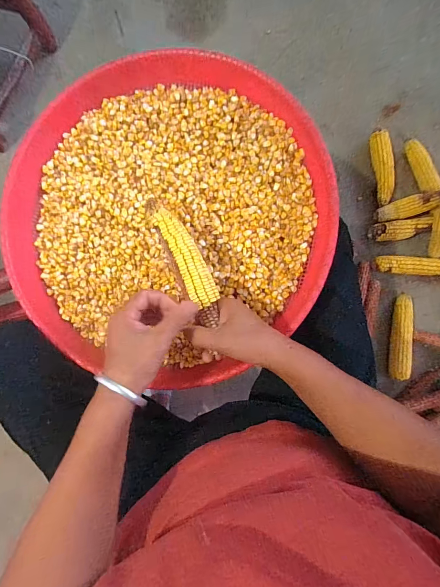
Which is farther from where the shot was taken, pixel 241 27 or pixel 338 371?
pixel 241 27

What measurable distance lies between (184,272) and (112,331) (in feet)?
0.344

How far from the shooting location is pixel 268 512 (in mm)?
248

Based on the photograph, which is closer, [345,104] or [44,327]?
[44,327]

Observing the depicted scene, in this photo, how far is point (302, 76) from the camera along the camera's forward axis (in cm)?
90.8

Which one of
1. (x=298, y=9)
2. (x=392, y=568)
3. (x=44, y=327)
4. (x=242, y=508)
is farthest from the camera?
(x=298, y=9)

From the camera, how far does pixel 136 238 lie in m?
0.477

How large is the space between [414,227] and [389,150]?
207 mm

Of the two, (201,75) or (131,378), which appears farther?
(201,75)

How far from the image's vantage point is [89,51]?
36.59 inches

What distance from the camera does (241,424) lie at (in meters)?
0.461

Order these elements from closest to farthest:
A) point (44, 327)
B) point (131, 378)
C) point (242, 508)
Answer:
1. point (242, 508)
2. point (131, 378)
3. point (44, 327)

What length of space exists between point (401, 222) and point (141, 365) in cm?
77.3

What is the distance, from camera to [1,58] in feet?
2.824

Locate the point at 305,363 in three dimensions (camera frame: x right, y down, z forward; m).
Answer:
(0.094, 0.077, 0.348)

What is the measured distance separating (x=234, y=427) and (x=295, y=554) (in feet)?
0.857

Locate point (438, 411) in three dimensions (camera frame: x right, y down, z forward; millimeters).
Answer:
(557, 300, 808)

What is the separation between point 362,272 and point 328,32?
2.137ft

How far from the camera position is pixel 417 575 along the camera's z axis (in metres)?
0.172

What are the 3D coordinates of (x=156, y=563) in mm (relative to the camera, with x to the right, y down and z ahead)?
(-48, 204, 240)

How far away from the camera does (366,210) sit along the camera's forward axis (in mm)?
830

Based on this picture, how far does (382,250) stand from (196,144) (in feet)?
1.956

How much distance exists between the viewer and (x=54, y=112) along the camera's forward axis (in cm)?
47.0
